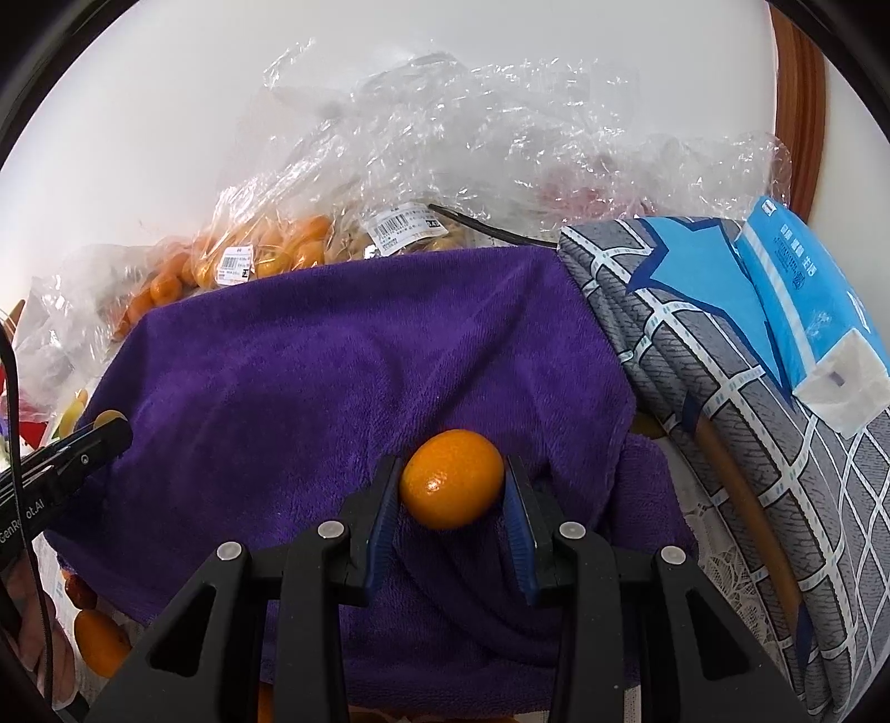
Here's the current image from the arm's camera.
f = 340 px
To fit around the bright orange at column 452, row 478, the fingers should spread 1.4 in.
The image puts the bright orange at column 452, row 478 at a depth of 4.0 in.
